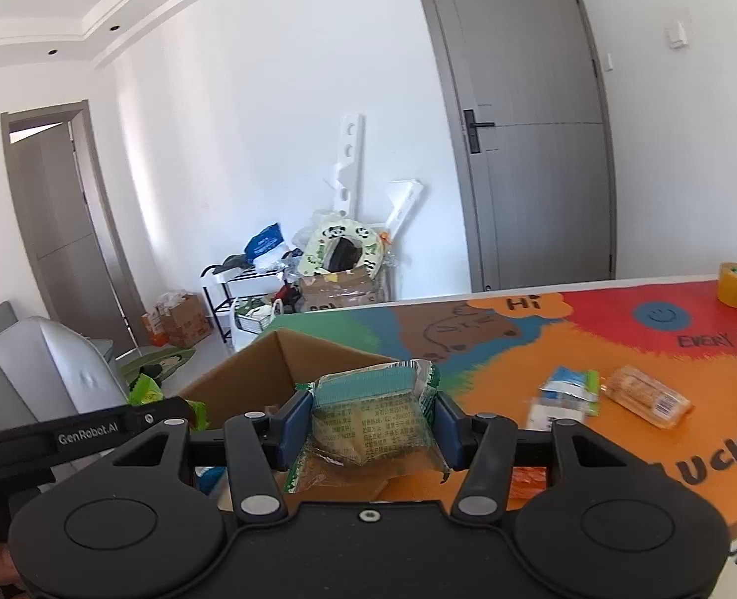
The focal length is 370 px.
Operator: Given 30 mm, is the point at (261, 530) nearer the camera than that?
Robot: no
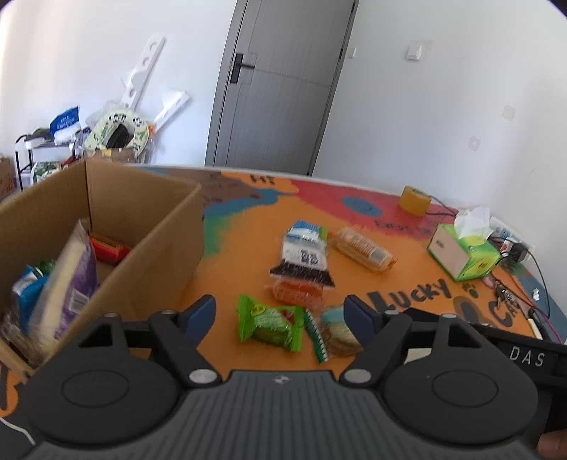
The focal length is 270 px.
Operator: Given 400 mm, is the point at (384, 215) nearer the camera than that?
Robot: no
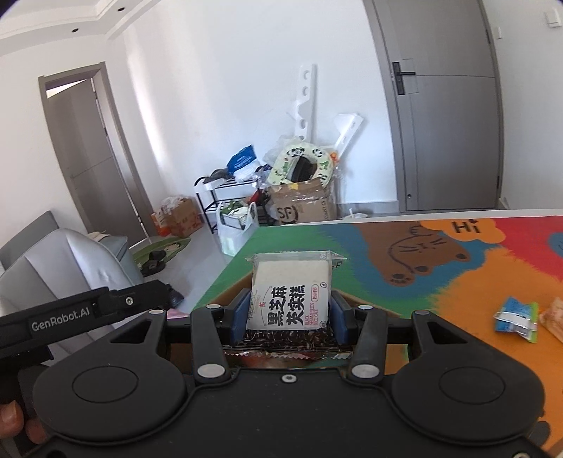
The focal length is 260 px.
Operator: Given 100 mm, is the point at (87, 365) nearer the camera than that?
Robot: yes
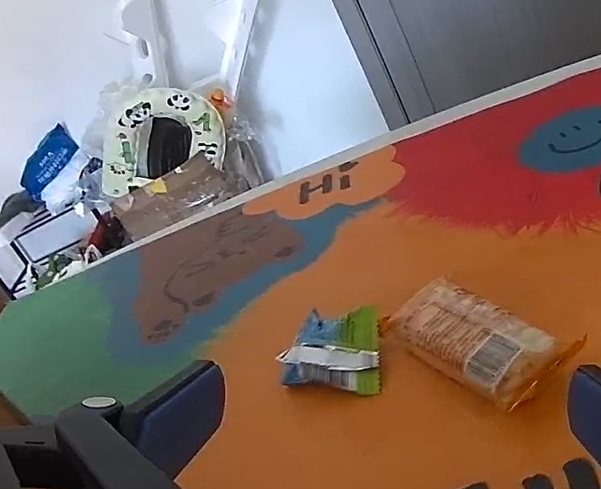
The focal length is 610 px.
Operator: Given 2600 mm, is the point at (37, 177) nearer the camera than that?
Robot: yes
